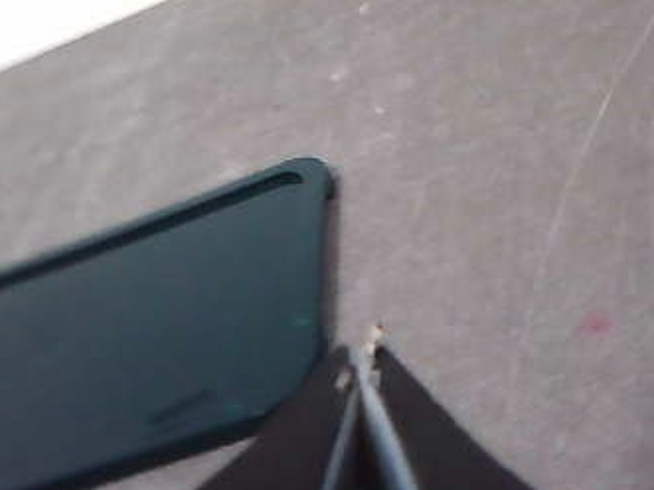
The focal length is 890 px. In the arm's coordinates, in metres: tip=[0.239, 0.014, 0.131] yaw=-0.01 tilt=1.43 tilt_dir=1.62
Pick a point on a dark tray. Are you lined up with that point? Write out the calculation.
Dark tray: pixel (89, 348)
Going straight down, the gripper lands: below the picture
Offset right in the picture ≈ -0.169 m
Offset up in the picture ≈ 0.204 m
Picture right, in the arm's axes = (cos(yaw), sin(yaw)) = (cos(-0.01), sin(-0.01)) = (1.000, -0.010)
Picture up, in the arm's axes = (-sin(yaw), cos(yaw)) = (0.010, 1.000)
Move = offset right × picture right + offset up × picture up = -0.169 × (1.000, -0.010) + 0.204 × (0.010, 1.000) = (-0.167, 0.206) m
Target = tip + move = (0.239, 0.014) + (-0.167, 0.206) = (0.072, 0.220) m
Distance to move = √((-0.167)² + 0.206²) = 0.265 m
Lined up (within 0.02 m)? 0.265 ≥ 0.02, so no
